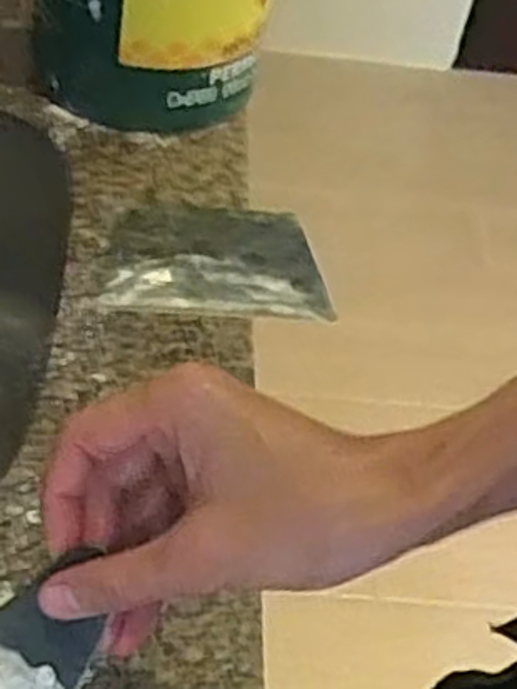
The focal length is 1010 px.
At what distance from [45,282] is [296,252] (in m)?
0.23

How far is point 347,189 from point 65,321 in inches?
59.40

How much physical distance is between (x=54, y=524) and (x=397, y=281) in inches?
64.17

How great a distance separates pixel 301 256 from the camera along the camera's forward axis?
0.61 m

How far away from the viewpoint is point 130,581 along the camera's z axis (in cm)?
32.8

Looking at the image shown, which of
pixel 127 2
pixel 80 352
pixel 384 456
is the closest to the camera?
pixel 384 456

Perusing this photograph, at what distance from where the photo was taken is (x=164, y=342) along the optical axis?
0.54 meters

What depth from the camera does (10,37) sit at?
71.8 cm

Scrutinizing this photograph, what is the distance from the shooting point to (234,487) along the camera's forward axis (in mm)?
330

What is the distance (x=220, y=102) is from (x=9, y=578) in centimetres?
37.7

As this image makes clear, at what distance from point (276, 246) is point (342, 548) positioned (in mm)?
307

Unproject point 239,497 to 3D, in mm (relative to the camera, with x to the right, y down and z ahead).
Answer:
(-6, 50, 329)

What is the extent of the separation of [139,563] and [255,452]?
53 millimetres

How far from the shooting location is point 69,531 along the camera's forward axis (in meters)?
0.35

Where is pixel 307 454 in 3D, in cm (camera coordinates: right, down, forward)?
(1.6, 3.7, 33.5)

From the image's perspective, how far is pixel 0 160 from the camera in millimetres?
688

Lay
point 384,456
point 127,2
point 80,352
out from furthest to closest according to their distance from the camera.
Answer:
1. point 127,2
2. point 80,352
3. point 384,456

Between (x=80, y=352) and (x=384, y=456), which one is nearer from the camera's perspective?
(x=384, y=456)

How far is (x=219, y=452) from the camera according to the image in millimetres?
333

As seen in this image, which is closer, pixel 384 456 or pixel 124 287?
pixel 384 456

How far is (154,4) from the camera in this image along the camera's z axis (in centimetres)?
60.2

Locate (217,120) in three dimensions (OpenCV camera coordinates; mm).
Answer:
(-29, -152, 690)
